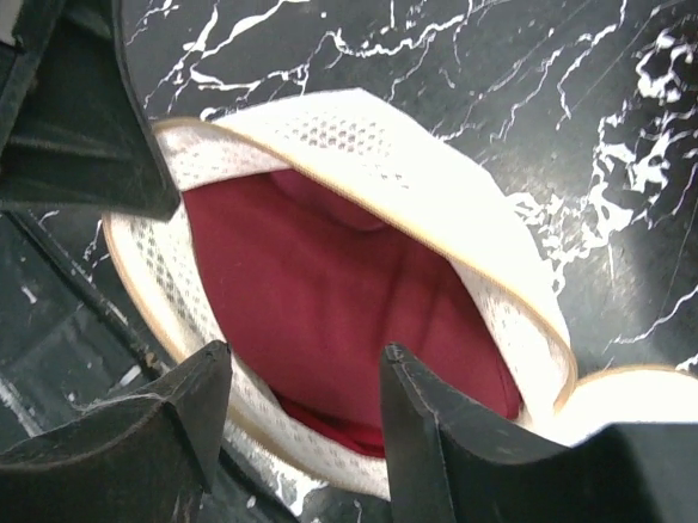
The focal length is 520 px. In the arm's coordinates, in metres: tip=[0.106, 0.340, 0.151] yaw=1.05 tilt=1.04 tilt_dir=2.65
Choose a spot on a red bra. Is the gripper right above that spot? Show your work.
Red bra: at (335, 287)
Where the gripper would land: (318, 360)
Error right in the image ~ 0.008 m
Error up in the image ~ 0.033 m
Image right, in the arm's axes = (cos(yaw), sin(yaw)) = (cos(1.05), sin(1.05)) = (0.498, 0.867)
Image up, in the arm's axes = (-sin(yaw), cos(yaw)) = (-0.867, 0.498)
Move = error right * image right + error up * image up = 0.008 * (0.498, 0.867) + 0.033 * (-0.867, 0.498) = (-0.025, 0.023) m
Target = tip + move = (0.106, 0.340) + (-0.025, 0.023) = (0.081, 0.363) m
Distance to move = sqrt((-0.025)**2 + 0.023**2) = 0.034 m
Lined up (within 0.02 m)? 0.034 >= 0.02, so no
